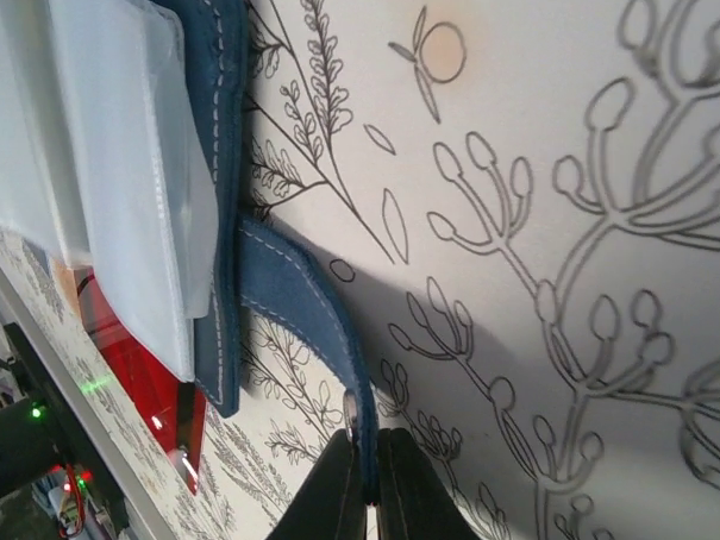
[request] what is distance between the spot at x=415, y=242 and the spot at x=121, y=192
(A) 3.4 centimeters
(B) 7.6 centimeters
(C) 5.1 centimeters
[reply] B
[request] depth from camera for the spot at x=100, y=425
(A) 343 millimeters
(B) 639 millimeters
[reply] A
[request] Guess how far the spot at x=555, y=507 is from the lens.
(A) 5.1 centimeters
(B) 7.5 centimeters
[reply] B
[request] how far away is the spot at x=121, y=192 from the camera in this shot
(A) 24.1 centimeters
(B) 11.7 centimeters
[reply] B
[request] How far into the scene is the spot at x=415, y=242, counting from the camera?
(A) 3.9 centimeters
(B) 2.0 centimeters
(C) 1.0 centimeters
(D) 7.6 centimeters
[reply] D
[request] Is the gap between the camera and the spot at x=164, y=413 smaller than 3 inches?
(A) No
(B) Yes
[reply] A
